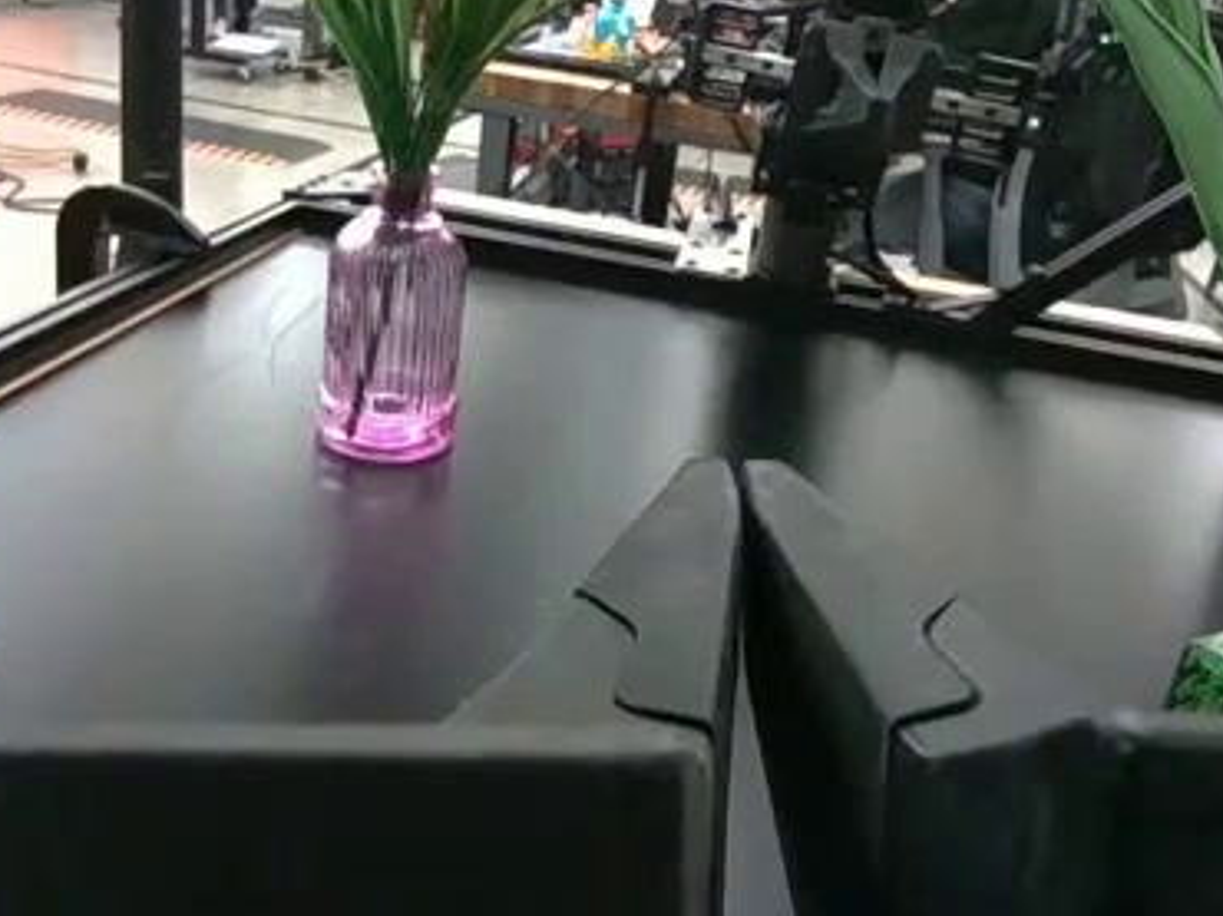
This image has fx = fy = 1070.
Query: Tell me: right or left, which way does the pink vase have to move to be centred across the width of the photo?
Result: right
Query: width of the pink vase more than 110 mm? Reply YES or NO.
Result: NO
